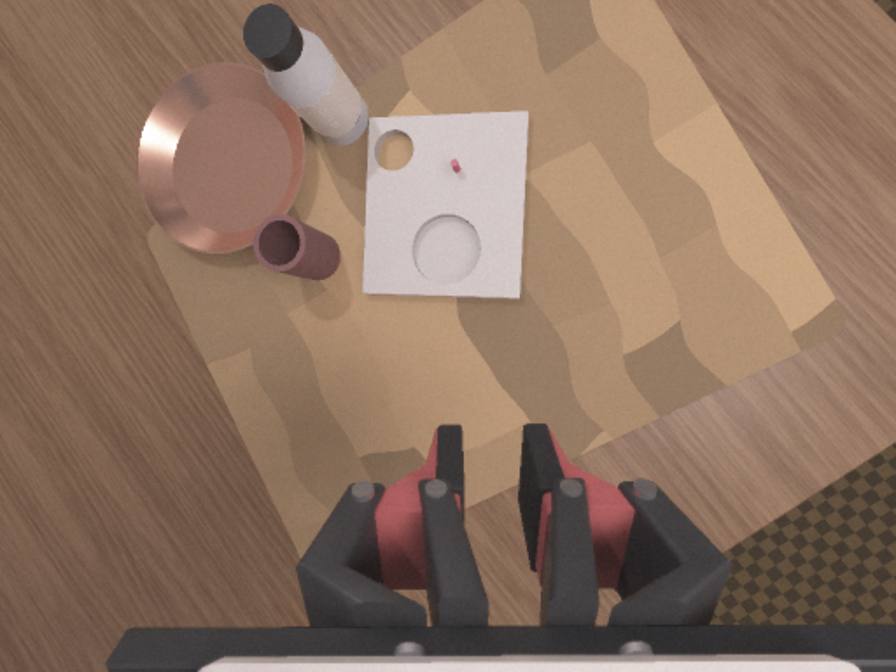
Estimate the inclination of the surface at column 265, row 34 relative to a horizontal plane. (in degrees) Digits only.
0
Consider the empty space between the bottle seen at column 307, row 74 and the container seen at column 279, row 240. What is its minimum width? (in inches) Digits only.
3
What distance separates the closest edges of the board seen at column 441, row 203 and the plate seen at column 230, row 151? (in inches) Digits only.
2
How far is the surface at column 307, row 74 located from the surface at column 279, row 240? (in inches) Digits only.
4
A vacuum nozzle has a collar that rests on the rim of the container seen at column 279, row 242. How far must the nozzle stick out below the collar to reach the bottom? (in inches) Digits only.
2
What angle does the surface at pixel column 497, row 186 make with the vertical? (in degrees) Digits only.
90
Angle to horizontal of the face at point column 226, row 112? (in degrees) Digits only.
0
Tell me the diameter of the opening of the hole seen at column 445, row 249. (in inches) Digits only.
2
